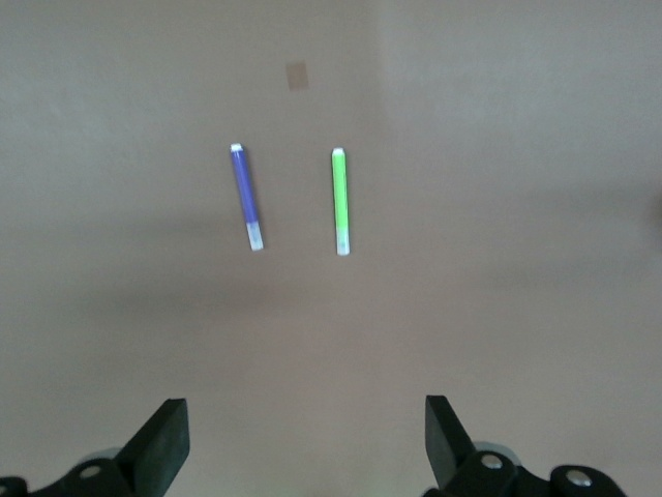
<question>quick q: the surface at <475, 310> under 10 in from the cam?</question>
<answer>No</answer>
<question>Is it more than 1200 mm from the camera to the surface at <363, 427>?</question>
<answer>No</answer>
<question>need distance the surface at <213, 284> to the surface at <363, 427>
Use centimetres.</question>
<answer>30.5</answer>
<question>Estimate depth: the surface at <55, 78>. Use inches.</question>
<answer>18.5</answer>
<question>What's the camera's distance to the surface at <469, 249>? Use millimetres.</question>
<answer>527</answer>
